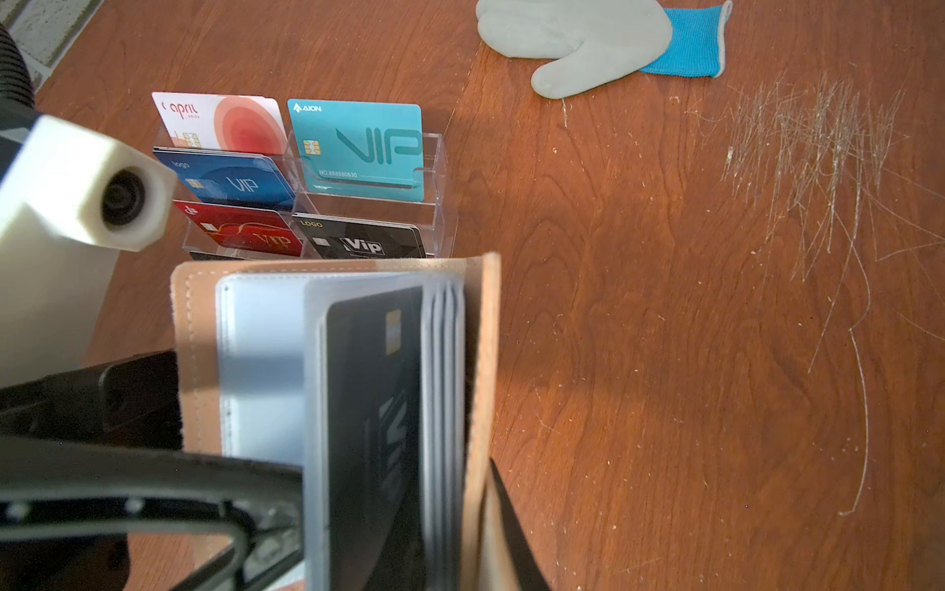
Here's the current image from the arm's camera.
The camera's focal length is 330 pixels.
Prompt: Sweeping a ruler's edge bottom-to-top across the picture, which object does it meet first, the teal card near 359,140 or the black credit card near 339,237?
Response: the black credit card

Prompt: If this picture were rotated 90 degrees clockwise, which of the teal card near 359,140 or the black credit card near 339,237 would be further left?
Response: the black credit card

